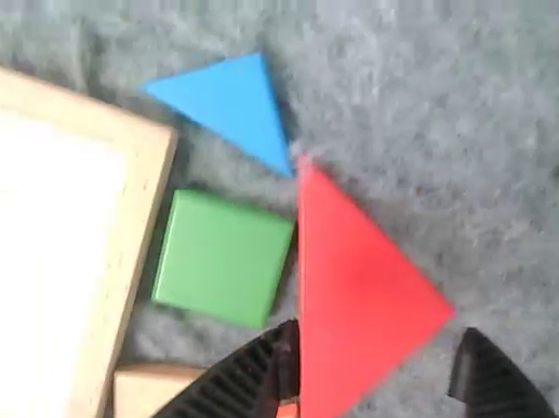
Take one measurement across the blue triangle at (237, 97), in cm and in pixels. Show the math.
True size ≈ 2.3 cm
Endpoints: (217, 132), (262, 57)
Size in the image = √((262 - 217)² + (132 - 57)²) = 87 px
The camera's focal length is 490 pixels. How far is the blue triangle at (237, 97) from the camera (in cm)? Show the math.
Distance from the camera = focal length · true size / size in the image = 490 · 2.3 / 87 = 13.0 cm
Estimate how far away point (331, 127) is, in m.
0.142
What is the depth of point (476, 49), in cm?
13.7
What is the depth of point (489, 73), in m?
0.139
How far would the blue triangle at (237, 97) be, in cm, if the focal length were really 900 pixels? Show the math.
Distance from the camera = focal length · true size / size in the image = 900 · 2.3 / 87 = 23.8 cm
